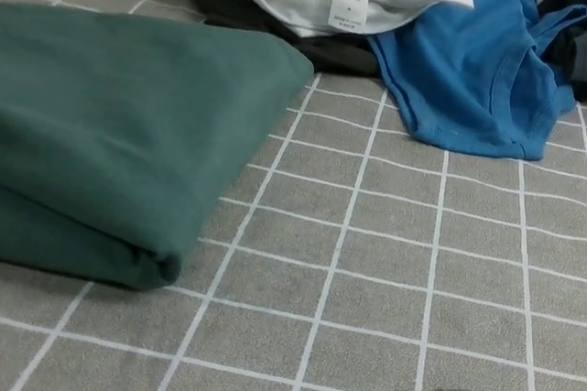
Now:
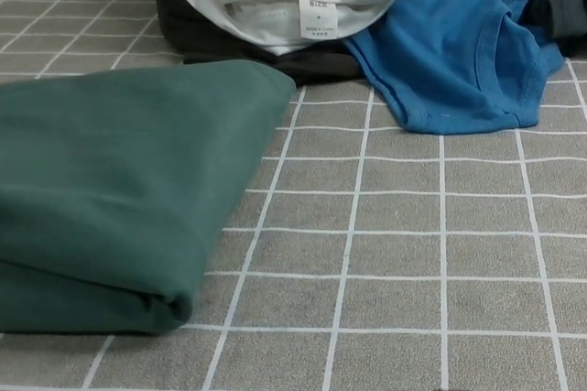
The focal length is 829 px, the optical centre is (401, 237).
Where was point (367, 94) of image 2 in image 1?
[380, 95]
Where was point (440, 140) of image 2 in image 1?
[445, 155]
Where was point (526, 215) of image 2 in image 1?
[518, 246]
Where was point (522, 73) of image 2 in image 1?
[535, 107]
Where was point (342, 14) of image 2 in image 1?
[372, 11]
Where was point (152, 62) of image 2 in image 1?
[172, 15]
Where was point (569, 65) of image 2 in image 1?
[579, 109]
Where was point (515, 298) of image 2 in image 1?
[496, 324]
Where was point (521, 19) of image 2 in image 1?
[543, 55]
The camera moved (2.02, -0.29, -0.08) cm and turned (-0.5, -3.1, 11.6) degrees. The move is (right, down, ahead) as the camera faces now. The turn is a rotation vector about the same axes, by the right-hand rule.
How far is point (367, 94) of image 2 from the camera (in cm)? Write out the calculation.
In image 1: (380, 95)
Lens distortion: small
Without the rotation = (380, 95) rotated by (0.5, 3.1, -11.6) degrees = (396, 90)
Disparity in x = 396 − 367 = 29 px
Pixels from centre = 396 − 401 = -5 px
Depth = (focal length × move right − pixels from centre × move ahead) / disparity = (829 × 2.02 − (-5) × (-0.08)) / 29 = (1674.58 − 0.4) / 29 = 1674.18 / 29 = 57.7 cm
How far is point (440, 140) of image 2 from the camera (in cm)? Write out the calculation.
In image 1: (445, 155)
Lens distortion: small
Without the rotation = (445, 155) rotated by (0.5, 3.1, -11.6) degrees = (472, 136)
Disparity in x = 472 − 440 = 32 px
Pixels from centre = 472 − 401 = 71 px
Depth = (focal length × move right − pixels from centre × move ahead) / disparity = (829 × 2.02 − 71 × (-0.08)) / 32 = (1674.58 − (-5.68)) / 32 = 1680.26 / 32 = 52.5 cm
